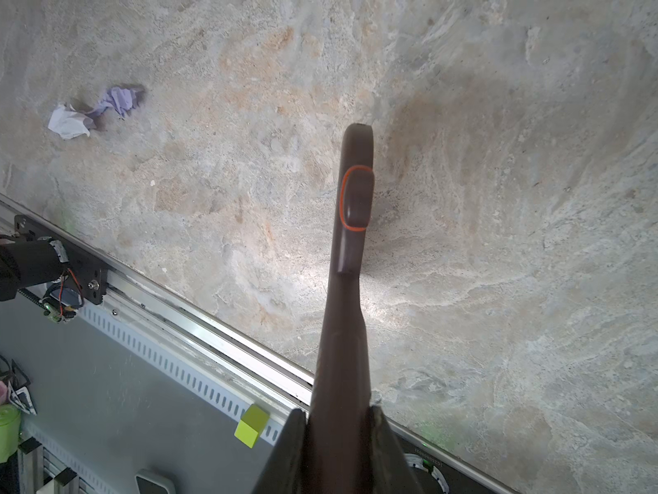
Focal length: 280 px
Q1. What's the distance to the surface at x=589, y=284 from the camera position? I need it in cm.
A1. ~24 cm

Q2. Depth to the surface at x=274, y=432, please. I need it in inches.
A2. ~15 in

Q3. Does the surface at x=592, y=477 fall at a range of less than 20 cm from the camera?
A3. nope

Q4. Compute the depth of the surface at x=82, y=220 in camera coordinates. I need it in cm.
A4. ~43 cm

